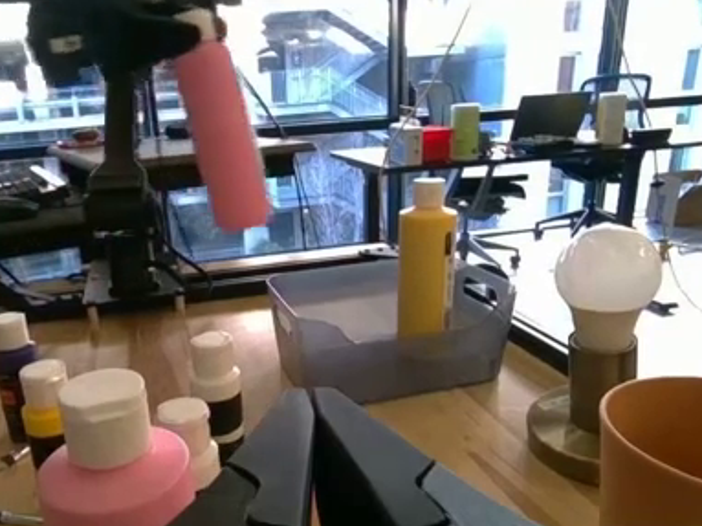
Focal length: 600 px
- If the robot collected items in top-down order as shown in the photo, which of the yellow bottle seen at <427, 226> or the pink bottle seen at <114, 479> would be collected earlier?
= the yellow bottle
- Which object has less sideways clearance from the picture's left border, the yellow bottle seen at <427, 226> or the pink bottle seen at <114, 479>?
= the pink bottle
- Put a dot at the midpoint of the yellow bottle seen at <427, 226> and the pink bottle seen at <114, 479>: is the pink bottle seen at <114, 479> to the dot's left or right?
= left
